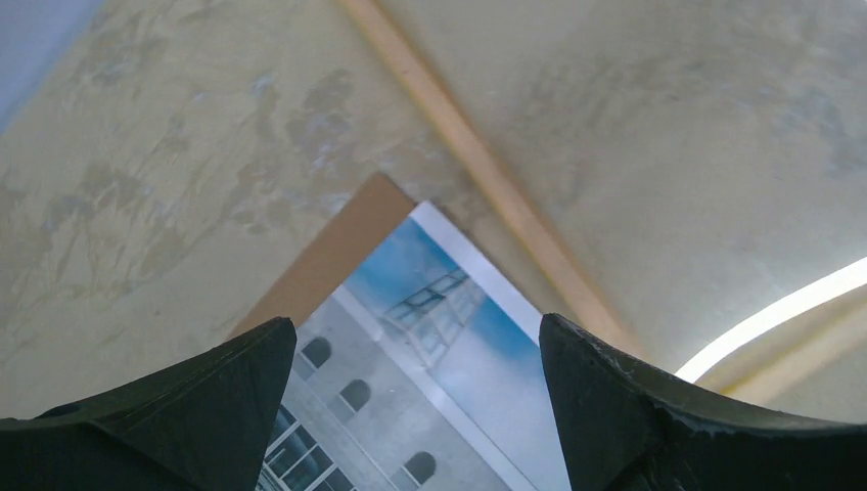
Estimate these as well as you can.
Q1. Which side of the fingers is the brown backing board at <377, 209> on, and how far over?
A1. Left 32 millimeters.

Q2. After going 78 millimeters forward, am I still short of the brown backing board at <377, 209>? Answer yes or no.
A2. Yes.

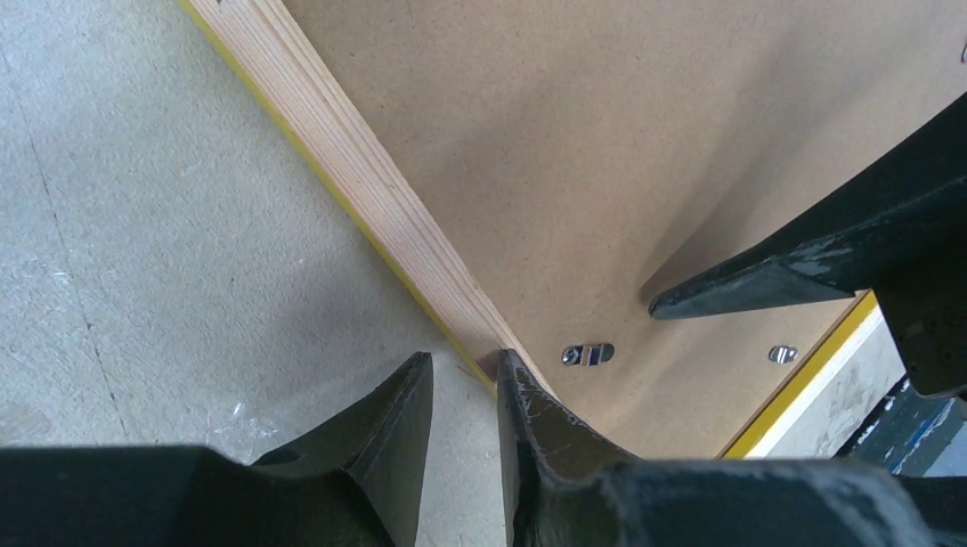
Q3. Which side of the fingers is the board at <588, 143> on, and how far over?
A3. Right 40 millimeters.

Q4. After going 110 millimeters forward, am I still short of the board at <588, 143>? Answer yes or no.
A4. No.

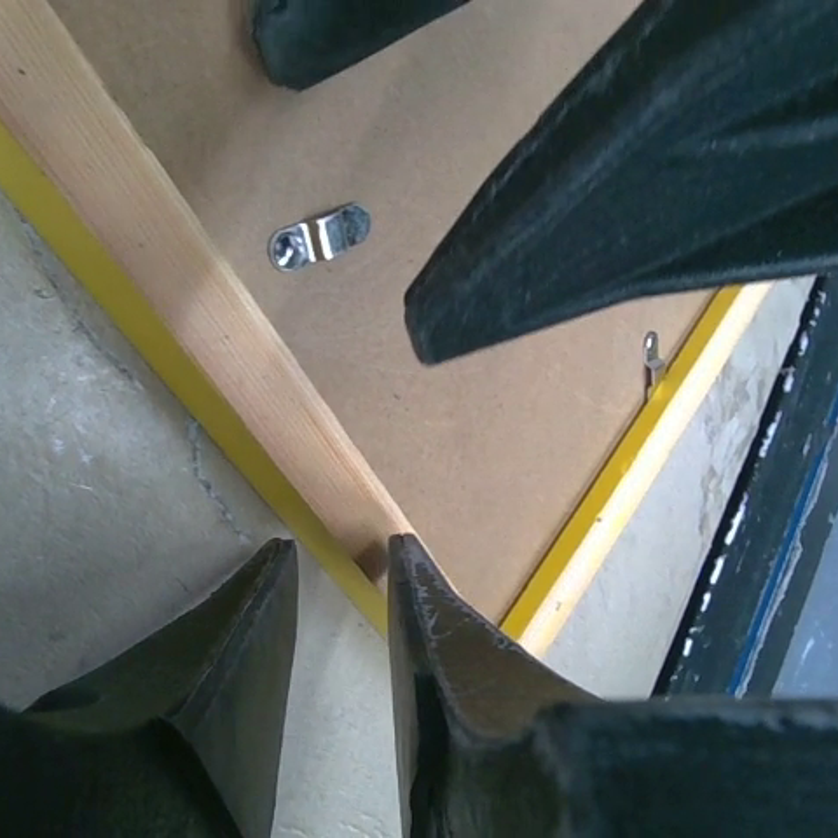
Q5. Which side of the fingers is the small metal clip at <323, 236> on, and how far over?
A5. Left 3 millimeters.

Q6. After going 50 millimeters forward, am I still short of the small metal clip at <323, 236>? Answer yes or no.
A6. No.

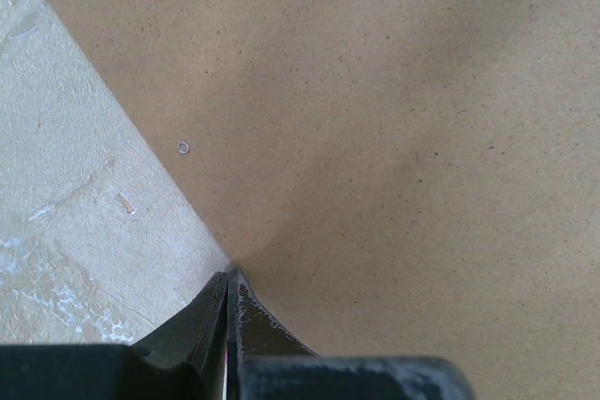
Q7. Which side of the fingers is the brown backing board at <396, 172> on, and how far over?
A7. Right 61 millimeters.

Q8. After going 10 millimeters forward, am I still short of the brown backing board? Answer yes or no.
A8. Yes.

